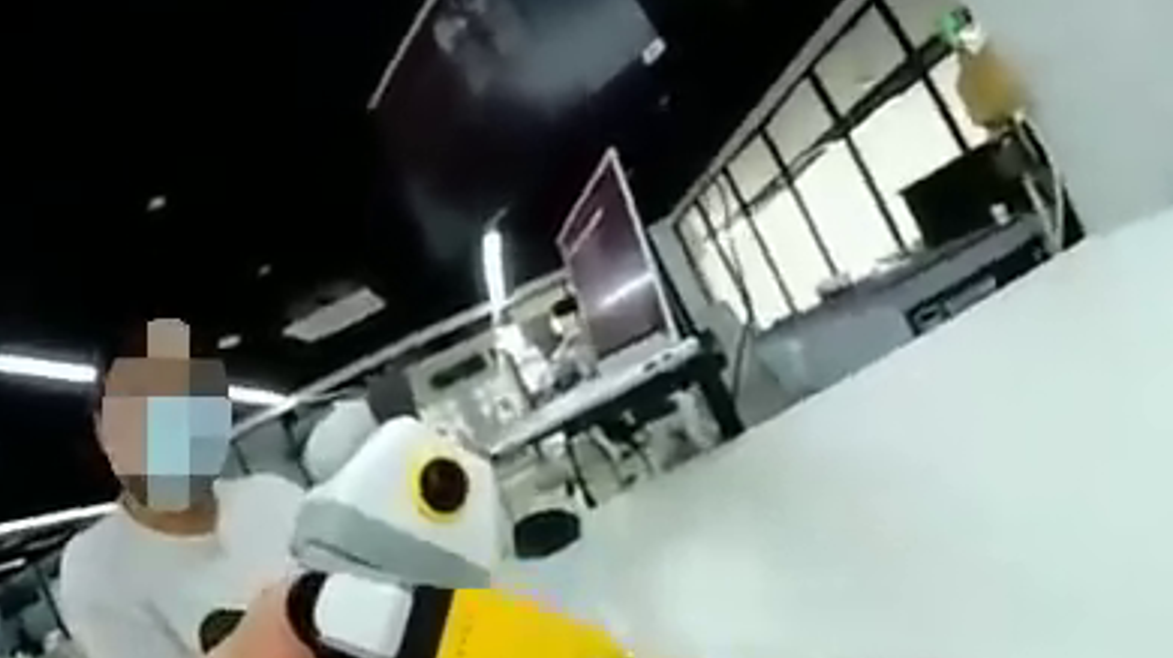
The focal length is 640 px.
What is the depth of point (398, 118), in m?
0.998
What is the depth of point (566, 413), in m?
0.701
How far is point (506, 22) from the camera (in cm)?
73.9
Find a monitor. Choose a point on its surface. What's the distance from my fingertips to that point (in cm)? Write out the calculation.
Where the fingertips would meet: pixel (651, 635), depth ~ 12.8 cm
Monitor: pixel (606, 241), depth ~ 83.1 cm
Ahead = object depth - fingertip depth = 83.1 - 12.8 = 70.3 cm
Right of the fingertips ~ -0.1 cm
Down from the fingertips ~ -23.4 cm
Distance = sqrt(ahead**2 + right**2 + down**2) = sqrt(70.3**2 + (-0.1)**2 + (-23.4)**2) = 74.1 cm
